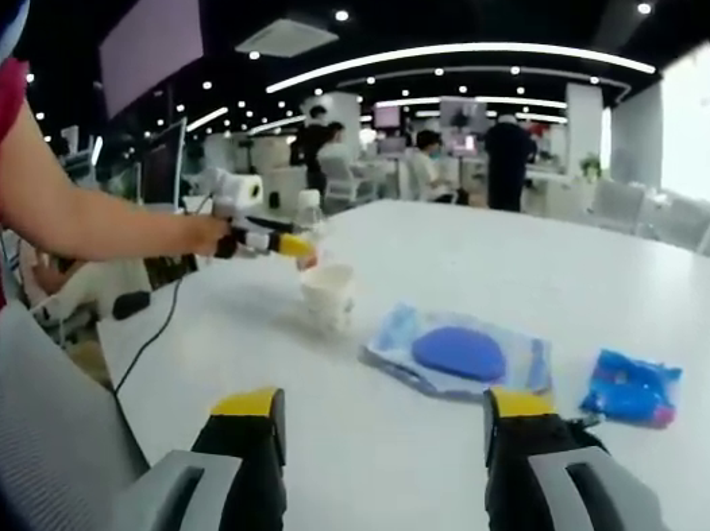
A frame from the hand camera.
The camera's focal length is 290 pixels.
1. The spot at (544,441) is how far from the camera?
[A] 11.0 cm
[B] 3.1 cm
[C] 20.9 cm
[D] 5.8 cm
[D] 5.8 cm
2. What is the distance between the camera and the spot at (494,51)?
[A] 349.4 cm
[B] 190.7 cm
[A] 349.4 cm
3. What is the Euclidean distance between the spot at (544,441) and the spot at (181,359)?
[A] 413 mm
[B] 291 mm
[A] 413 mm
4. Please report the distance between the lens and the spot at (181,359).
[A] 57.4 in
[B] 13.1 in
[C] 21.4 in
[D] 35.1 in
[B] 13.1 in
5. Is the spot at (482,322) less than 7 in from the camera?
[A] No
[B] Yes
[A] No
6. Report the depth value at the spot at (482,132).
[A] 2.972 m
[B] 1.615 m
[A] 2.972 m
